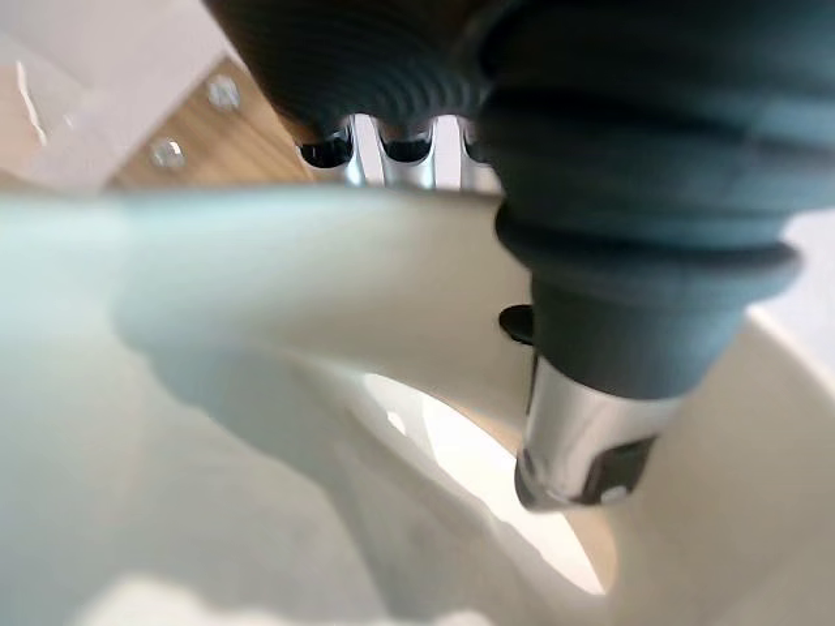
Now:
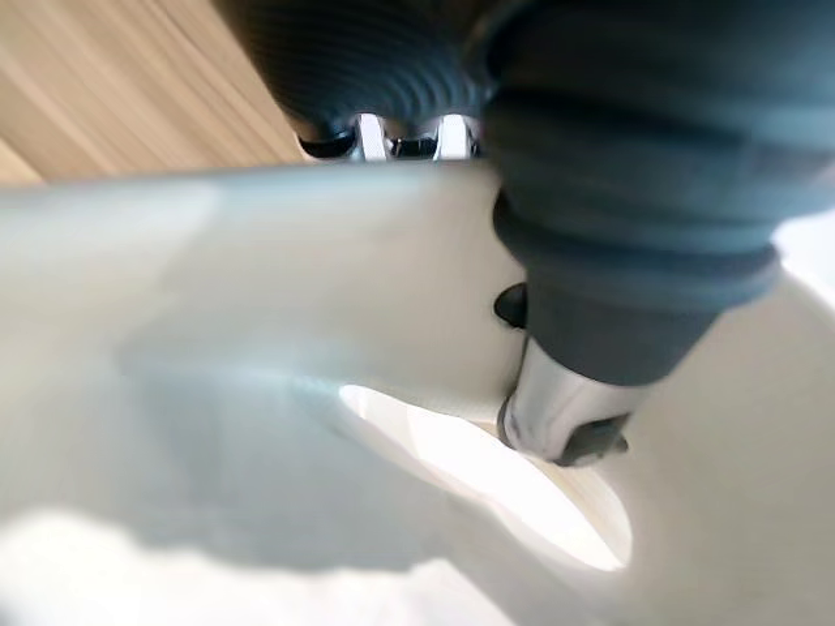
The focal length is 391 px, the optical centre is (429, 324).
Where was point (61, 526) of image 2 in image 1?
out of view
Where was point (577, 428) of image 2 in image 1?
on the gripper
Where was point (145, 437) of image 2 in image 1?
out of view
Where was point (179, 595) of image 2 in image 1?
out of view
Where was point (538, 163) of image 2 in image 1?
on the gripper
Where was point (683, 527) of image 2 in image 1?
out of view
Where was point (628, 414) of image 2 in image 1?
on the gripper
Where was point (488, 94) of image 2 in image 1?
on the gripper
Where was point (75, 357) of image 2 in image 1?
out of view
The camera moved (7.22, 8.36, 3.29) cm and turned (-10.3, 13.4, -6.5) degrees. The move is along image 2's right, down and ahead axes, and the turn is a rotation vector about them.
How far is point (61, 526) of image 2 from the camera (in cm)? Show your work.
Same point in image 1: out of view, so can't triangulate
Estimated depth ≈ 12.3 cm
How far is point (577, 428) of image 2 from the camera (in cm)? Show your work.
Same point in image 1: it moves with the camera, so can't triangulate
Estimated depth ≈ 8.1 cm
